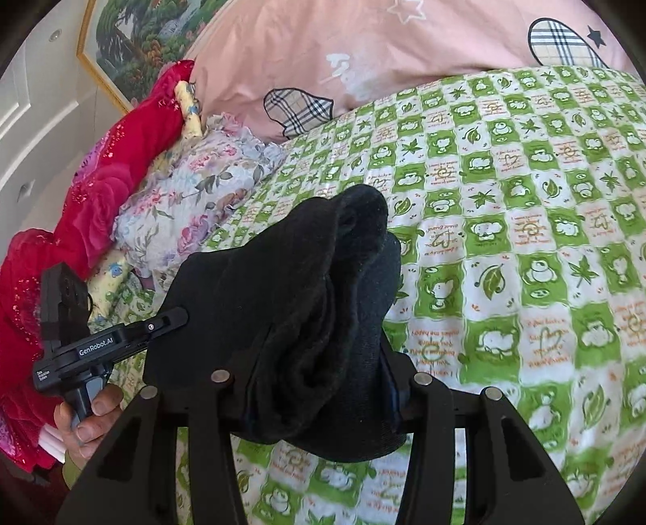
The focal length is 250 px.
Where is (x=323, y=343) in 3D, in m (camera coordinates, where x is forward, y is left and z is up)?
(0.088, -0.001, -0.028)

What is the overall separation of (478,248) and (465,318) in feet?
0.197

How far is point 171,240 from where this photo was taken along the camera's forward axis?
0.452 metres

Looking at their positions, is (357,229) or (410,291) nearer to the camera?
(357,229)

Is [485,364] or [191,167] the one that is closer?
[485,364]

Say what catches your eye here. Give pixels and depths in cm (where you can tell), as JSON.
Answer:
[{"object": "pants", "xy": [307, 299], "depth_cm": 9.0}, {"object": "painting", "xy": [133, 45]}, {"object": "floral quilt", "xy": [194, 202], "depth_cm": 47.1}, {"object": "red blanket", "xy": [101, 202]}, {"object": "bedsheet", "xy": [525, 242], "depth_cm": 14.3}, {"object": "pink cover", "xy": [363, 49]}]

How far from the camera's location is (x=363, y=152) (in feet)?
1.045

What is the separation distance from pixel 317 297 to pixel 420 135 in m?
0.283

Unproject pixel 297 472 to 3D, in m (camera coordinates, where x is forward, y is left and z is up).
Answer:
(0.132, 0.017, -0.149)

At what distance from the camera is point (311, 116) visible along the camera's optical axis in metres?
0.437

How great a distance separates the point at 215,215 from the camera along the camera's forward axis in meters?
0.488

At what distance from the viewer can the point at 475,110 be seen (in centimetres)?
22.6

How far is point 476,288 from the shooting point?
0.150 m

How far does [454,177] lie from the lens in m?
0.224

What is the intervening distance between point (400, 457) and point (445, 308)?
4.15 inches

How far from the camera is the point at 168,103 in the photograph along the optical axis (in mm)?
476

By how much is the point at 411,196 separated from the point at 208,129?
1.822ft

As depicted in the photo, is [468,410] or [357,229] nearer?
[468,410]
